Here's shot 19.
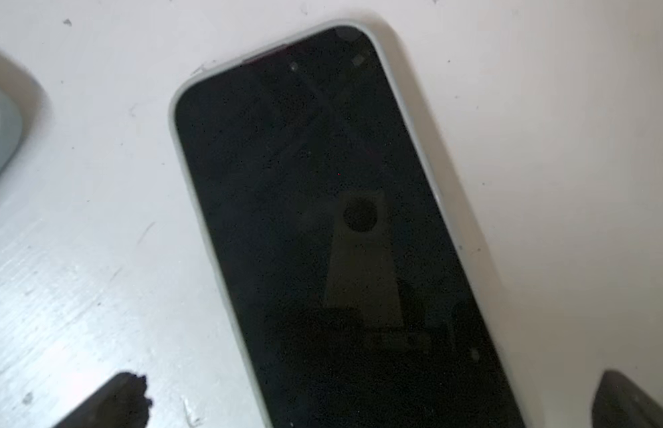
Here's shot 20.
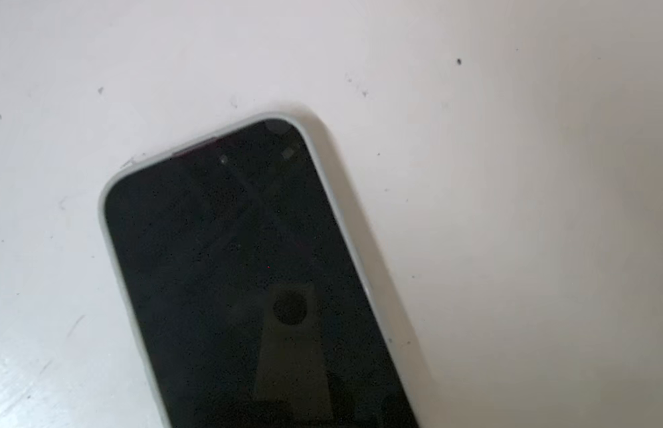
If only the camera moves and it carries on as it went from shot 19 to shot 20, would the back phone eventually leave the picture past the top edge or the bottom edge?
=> The bottom edge.
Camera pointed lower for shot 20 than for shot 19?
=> No.
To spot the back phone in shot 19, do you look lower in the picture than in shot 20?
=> No.
